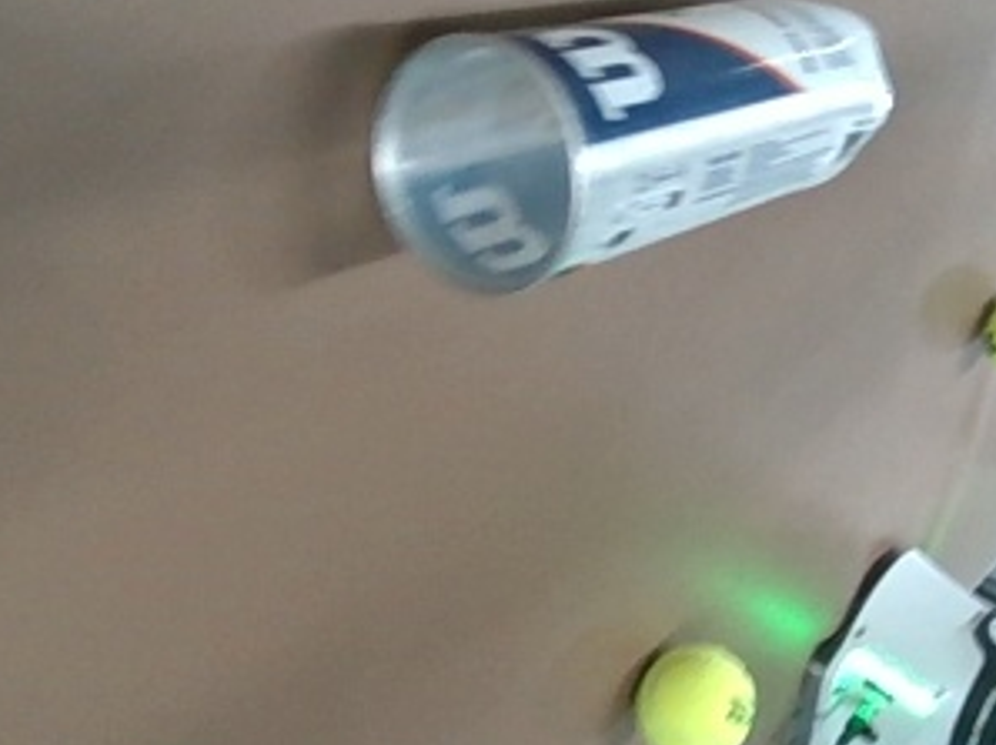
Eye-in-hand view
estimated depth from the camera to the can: 38 cm
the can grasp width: 7 cm
